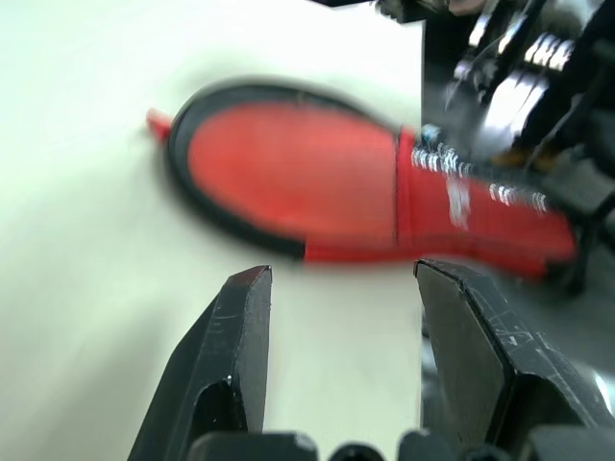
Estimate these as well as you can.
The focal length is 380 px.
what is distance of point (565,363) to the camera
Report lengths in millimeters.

61 mm

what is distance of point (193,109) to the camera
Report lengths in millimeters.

236 mm

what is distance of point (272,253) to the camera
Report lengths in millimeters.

192 mm

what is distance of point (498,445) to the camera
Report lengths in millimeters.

65 mm

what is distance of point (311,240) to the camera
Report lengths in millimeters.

192 mm

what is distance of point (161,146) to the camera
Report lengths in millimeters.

217 mm

